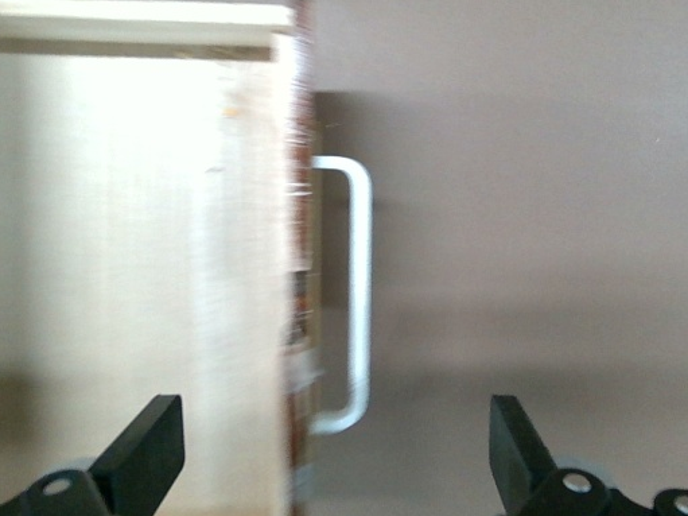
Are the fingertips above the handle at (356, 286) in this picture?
No.

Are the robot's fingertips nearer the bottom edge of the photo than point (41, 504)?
No.

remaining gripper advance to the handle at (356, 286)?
Around 28.4 centimetres to go.

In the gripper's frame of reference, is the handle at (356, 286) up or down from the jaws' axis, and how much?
Shift 2.8 centimetres down.

